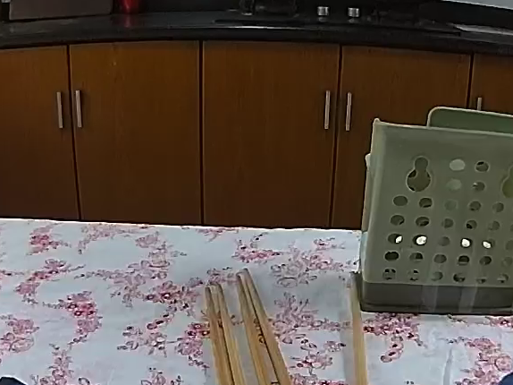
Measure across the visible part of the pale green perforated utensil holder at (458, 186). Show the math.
Actual size ≈ 15.3 cm
Edges: (450, 313), (466, 109)
Apparent size = √((466 − 450)² + (313 − 109)²) = 205 px
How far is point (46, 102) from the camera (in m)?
1.463
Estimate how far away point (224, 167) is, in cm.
154.5
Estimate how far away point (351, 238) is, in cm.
50.6
